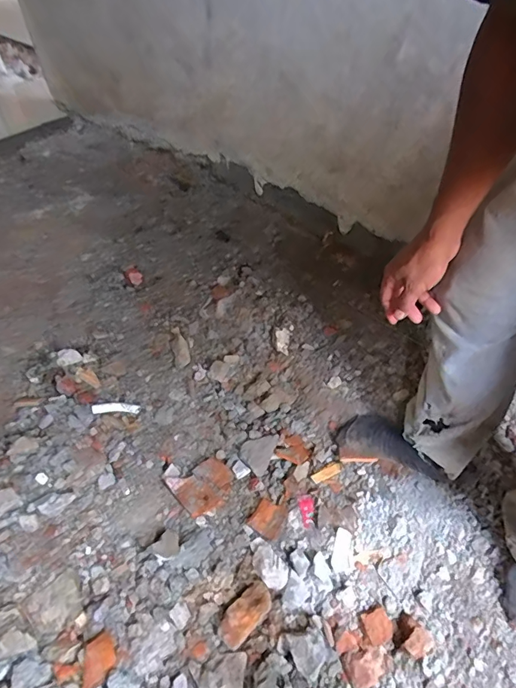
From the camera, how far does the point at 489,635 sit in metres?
0.714

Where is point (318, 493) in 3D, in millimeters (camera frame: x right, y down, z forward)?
(118, 290, 857)

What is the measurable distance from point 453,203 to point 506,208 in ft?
0.201

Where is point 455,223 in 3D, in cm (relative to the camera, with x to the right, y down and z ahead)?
(24.1, -14.7, 54.1)

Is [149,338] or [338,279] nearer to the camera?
[149,338]

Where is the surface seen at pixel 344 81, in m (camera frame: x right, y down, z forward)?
(0.202, -0.615, 1.035)

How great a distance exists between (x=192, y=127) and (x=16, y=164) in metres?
0.856

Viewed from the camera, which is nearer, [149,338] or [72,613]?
[72,613]

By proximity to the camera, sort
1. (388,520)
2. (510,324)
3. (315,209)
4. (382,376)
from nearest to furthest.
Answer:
(510,324)
(388,520)
(382,376)
(315,209)

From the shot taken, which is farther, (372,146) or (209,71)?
(209,71)

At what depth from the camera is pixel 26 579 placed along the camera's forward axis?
0.743 m

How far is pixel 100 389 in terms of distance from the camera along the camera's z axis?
1.000 meters

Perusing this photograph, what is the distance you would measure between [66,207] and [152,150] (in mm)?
434

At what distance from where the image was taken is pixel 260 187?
4.725ft

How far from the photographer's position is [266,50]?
3.773 feet

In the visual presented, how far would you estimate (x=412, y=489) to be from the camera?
0.866 meters

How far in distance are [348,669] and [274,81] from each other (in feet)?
4.254

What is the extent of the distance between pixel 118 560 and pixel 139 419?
0.282 metres

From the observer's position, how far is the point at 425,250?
0.558 metres

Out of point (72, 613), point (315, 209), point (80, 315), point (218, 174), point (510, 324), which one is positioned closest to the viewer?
point (510, 324)

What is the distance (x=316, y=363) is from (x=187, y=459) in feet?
1.257

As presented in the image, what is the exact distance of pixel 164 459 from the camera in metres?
0.889

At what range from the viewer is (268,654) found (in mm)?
691
